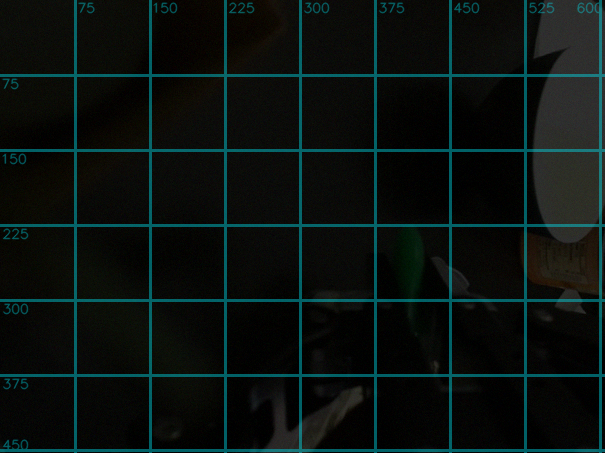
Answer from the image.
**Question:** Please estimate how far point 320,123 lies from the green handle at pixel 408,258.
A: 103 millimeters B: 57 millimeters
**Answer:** A

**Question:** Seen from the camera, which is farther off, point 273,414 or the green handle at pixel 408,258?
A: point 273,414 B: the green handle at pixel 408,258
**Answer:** B

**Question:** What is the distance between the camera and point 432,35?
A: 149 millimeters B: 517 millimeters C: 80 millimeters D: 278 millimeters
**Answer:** D

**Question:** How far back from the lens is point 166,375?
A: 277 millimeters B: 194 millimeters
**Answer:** B

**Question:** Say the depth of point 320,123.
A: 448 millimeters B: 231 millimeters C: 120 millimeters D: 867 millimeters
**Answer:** B

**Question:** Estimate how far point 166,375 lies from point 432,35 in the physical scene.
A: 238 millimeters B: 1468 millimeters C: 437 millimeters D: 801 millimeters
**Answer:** A

